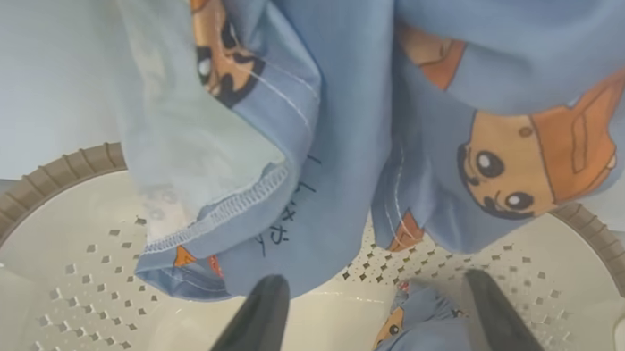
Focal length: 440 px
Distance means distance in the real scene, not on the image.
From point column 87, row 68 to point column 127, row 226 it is 7cm.
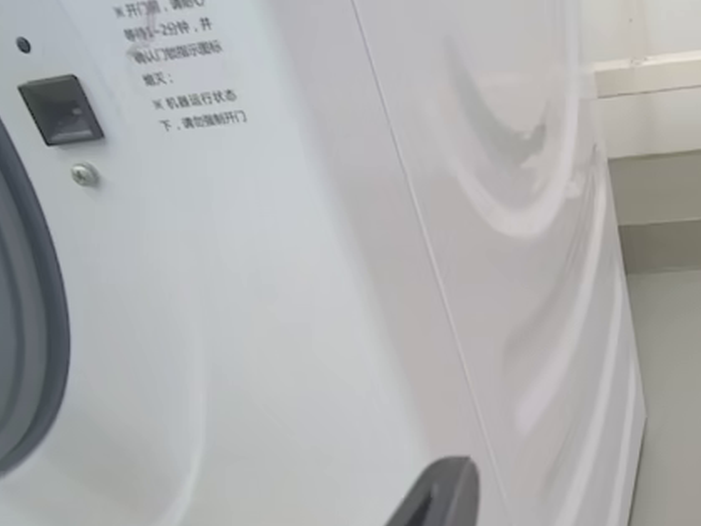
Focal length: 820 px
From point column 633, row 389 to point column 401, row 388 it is 40cm.
